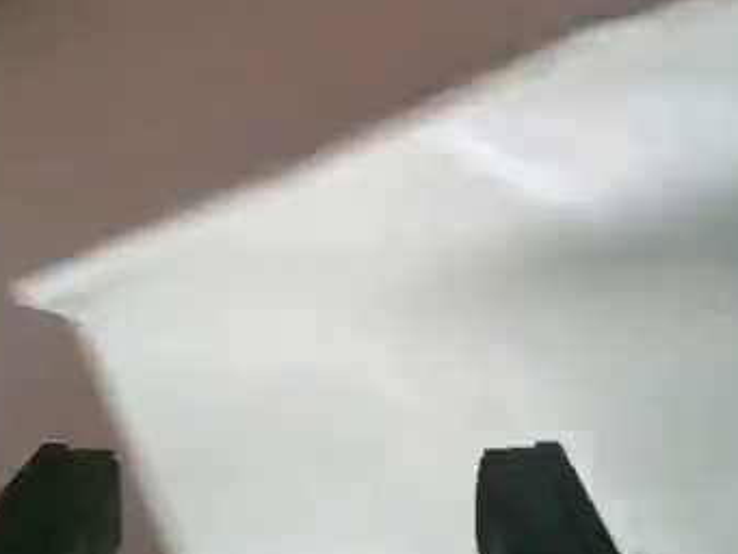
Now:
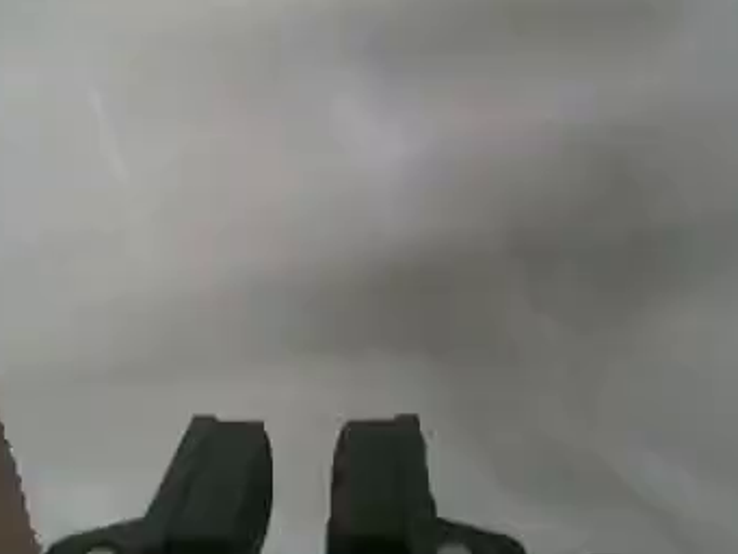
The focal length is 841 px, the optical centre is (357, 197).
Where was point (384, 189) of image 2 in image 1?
[362, 426]
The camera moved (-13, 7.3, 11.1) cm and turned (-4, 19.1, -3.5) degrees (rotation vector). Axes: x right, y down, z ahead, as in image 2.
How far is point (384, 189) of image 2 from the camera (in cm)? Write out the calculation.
Same point in image 1: (362, 426)
Lens distortion: small
With the camera's turn undone = (362, 426) rotated by (4, -19.1, 3.5) degrees = (61, 366)
Disparity in x = 61 - 384 = -323 px
Pixels from centre = 61 - 357 = -296 px
Depth = (focal length * move right - pixels from centre * move ahead) / disparity = (841 * (-13) - (-296) * 11.1) / (-323) = (-10933 - (-3285.6)) / (-323) = -7647.4 / (-323) = 23.7 cm
